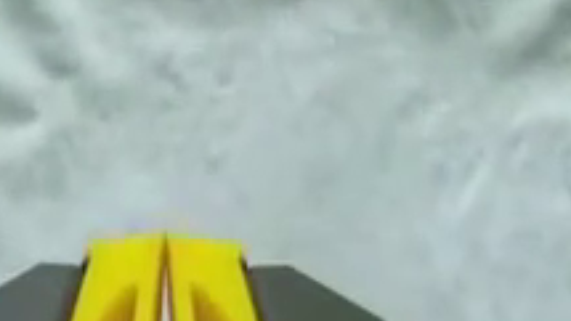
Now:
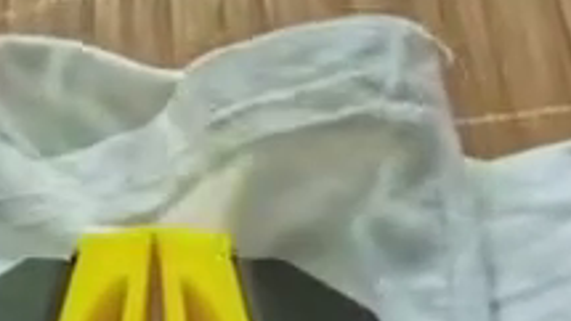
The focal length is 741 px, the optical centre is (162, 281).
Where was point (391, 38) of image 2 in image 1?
out of view
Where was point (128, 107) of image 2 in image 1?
out of view
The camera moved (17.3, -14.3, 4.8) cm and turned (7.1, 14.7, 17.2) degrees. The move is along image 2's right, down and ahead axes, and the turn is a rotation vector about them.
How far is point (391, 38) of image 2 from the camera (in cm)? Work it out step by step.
Same point in image 1: out of view, so can't triangulate
Estimated depth ≈ 19.9 cm
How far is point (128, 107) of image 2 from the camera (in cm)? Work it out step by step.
Same point in image 1: out of view, so can't triangulate
Estimated depth ≈ 24.4 cm
